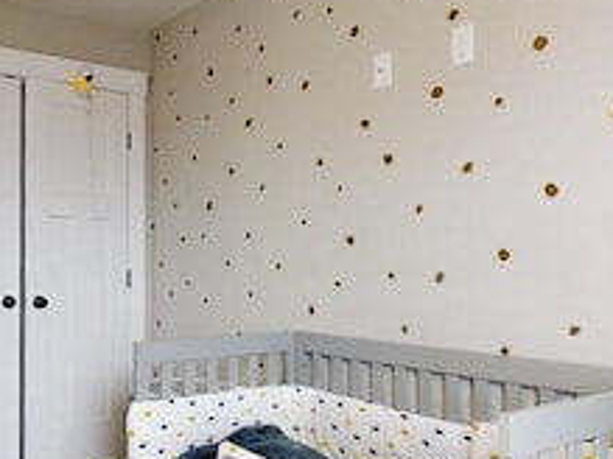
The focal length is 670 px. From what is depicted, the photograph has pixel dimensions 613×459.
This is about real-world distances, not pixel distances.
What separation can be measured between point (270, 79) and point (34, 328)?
5.41 ft

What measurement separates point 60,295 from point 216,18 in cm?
156

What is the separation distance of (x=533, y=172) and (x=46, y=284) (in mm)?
2270

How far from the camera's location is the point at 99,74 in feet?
11.1

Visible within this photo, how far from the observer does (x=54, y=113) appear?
322 cm

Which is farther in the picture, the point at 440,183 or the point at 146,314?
the point at 146,314

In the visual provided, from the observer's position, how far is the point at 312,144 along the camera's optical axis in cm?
270

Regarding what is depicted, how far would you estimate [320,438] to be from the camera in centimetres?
252

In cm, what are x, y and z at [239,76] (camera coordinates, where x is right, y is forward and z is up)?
(-34, 306, 68)

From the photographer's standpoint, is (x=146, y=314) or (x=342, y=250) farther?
(x=146, y=314)

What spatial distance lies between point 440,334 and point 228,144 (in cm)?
136

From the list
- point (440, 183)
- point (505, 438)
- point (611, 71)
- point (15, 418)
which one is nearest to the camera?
point (505, 438)

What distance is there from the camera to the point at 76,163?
330 centimetres

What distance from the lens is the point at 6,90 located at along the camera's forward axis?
306cm

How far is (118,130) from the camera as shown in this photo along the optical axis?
137 inches

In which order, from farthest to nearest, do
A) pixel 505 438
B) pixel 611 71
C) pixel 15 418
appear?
pixel 15 418 > pixel 611 71 > pixel 505 438

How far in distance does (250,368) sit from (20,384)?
4.19ft

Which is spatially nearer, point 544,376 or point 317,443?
point 544,376

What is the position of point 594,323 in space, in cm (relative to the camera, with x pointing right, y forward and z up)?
(72, 194, -25)

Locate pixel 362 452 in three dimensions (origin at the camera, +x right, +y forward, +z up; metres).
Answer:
(0.16, 2.37, -0.78)

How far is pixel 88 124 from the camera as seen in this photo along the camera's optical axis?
11.0 ft

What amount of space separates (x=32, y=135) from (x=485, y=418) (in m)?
2.37

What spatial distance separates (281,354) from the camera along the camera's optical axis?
267cm
